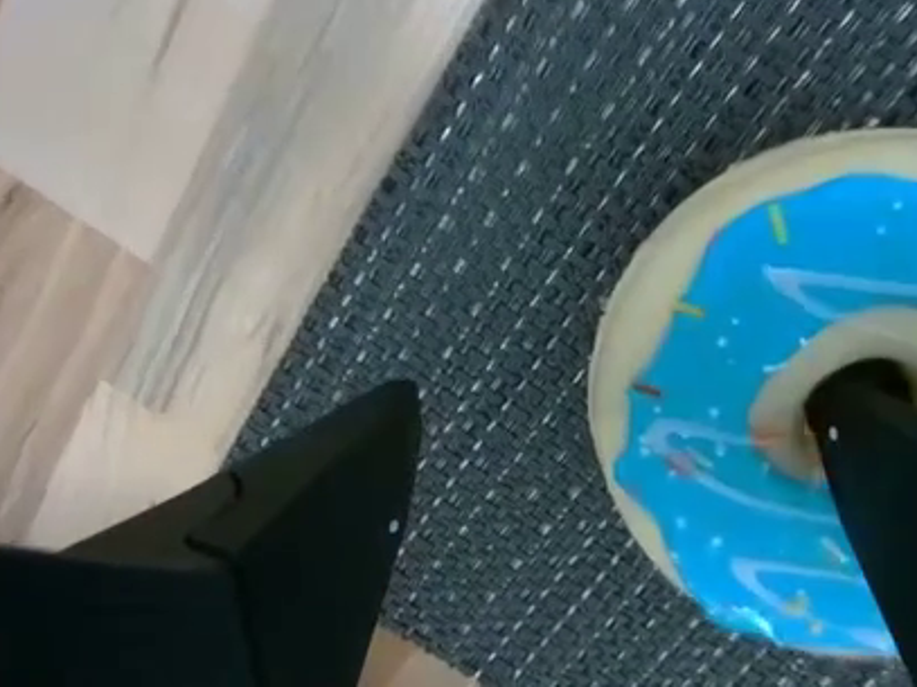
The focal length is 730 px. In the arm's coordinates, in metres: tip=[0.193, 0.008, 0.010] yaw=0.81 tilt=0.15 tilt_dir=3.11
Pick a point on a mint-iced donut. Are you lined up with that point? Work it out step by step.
Mint-iced donut: at (904, 246)
Spot straight below the gripper: (624, 416)
Offset right in the image: about 0.036 m
Offset up in the image: about 0.027 m
Image right, in the arm's axes = (cos(yaw), sin(yaw)) = (cos(0.81), sin(0.81)) = (0.689, 0.724)
Image up, in the arm's axes = (-sin(yaw), cos(yaw)) = (-0.724, 0.689)
Move = offset right * image right + offset up * image up = 0.036 * (0.689, 0.724) + 0.027 * (-0.724, 0.689) = (0.005, 0.045) m
Goal = tip + move = (0.193, 0.008) + (0.005, 0.045) = (0.198, 0.053) m
Length of the move = sqrt(0.005^2 + 0.045^2) = 0.045 m
Lined up (within 0.02 m)? 0.045 >= 0.02, so no
